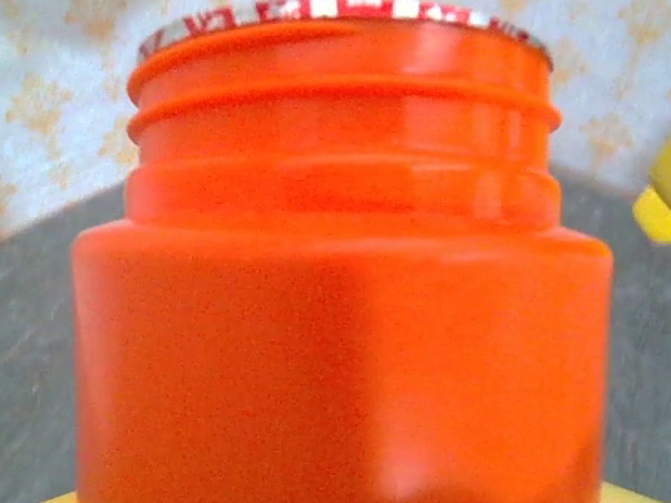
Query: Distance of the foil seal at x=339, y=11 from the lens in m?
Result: 0.05 meters
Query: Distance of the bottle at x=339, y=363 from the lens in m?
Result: 0.05 meters
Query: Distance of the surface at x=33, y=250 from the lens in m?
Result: 0.50 meters
